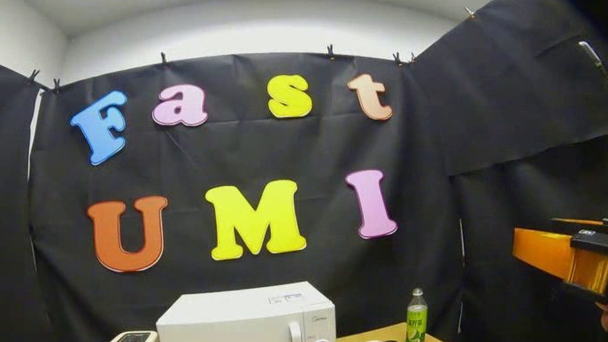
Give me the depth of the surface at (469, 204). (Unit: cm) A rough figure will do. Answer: Depth: 104 cm.
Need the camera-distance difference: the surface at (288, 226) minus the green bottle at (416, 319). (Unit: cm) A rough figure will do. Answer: The surface at (288, 226) is 34 cm farther back.
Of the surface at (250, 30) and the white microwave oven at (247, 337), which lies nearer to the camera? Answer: Looks like the white microwave oven at (247, 337).
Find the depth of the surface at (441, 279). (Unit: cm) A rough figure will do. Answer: Around 99 cm.
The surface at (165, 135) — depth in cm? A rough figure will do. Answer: Depth: 98 cm.
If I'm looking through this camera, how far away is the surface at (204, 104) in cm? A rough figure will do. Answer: 106 cm or so.
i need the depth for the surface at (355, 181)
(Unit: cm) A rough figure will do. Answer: Around 105 cm.
